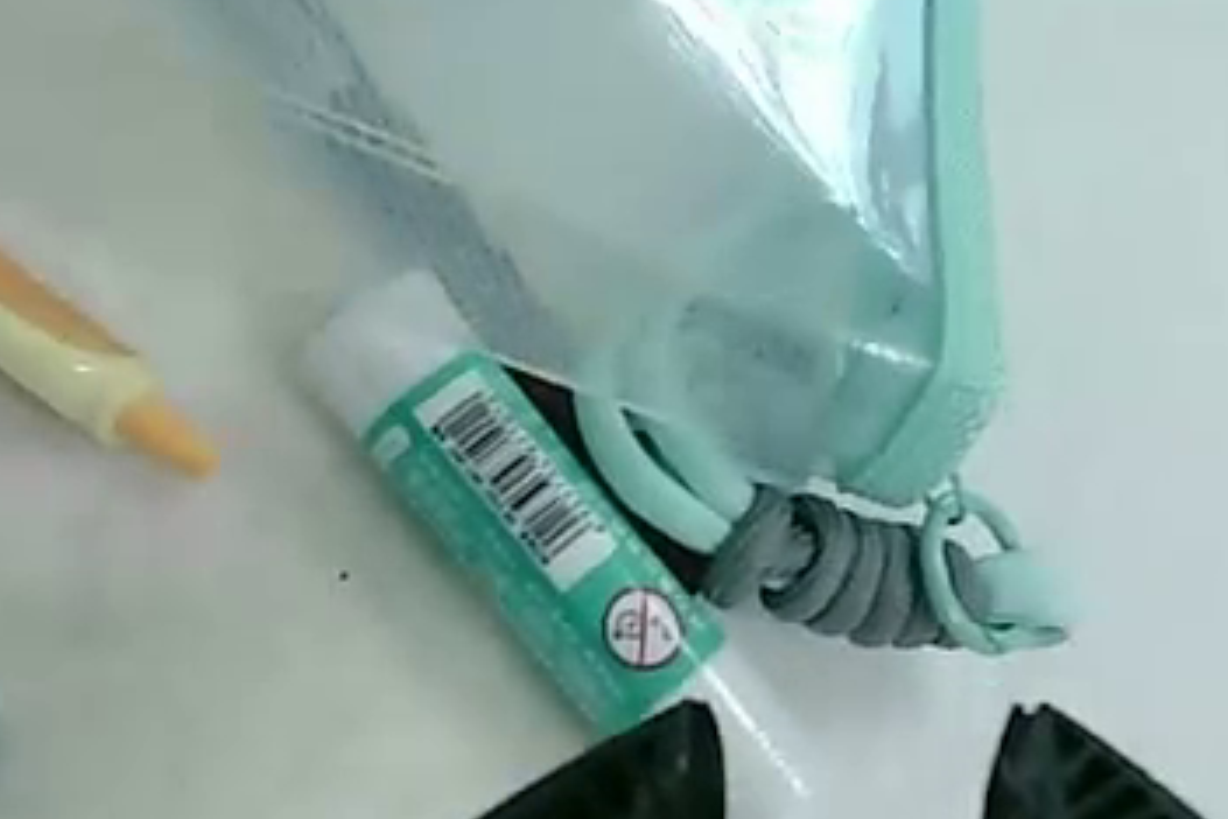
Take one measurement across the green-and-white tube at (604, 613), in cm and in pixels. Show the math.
Real size ≈ 8.4 cm
Edge pixels: (347, 306), (776, 818)
Apparent size = √((776 - 347)² + (818 - 306)²) = 668 px
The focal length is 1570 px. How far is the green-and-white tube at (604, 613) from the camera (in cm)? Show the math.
Distance = focal length × real size / apparent size = 1570 × 8.4 / 668 = 19.7 cm
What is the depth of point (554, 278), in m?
0.22
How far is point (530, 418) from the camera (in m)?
0.19
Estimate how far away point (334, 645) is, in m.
0.19
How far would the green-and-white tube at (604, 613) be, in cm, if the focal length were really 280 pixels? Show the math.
Distance = focal length × real size / apparent size = 280 × 8.4 / 668 = 3.5 cm
